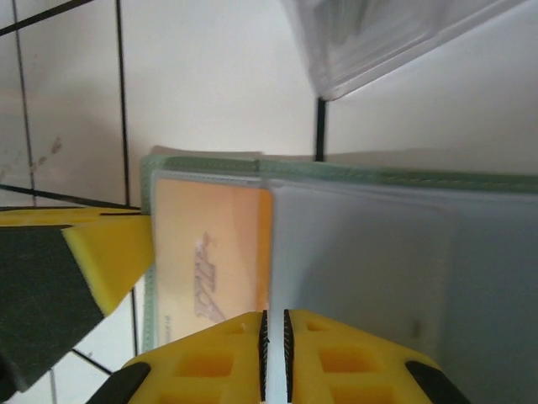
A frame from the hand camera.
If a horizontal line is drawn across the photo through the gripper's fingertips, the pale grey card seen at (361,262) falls above it.
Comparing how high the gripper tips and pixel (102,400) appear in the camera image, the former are higher.
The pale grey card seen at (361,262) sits 3 centimeters from the gripper's fingertips.
